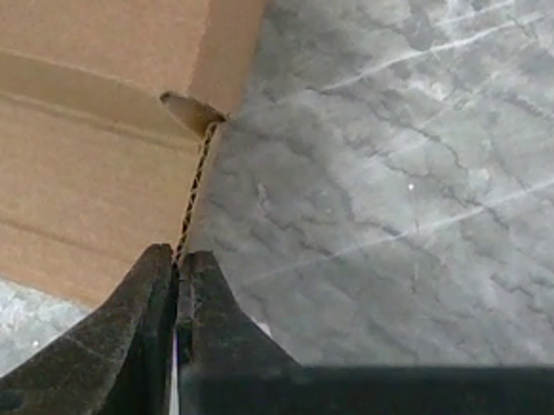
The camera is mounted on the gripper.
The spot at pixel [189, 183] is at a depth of 16.0 centimetres.
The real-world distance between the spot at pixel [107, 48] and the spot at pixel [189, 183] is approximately 5.2 centimetres.
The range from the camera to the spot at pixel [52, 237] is 16.4 centimetres.
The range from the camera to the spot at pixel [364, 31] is 15.7 centimetres.
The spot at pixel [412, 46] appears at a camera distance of 15.7 centimetres.
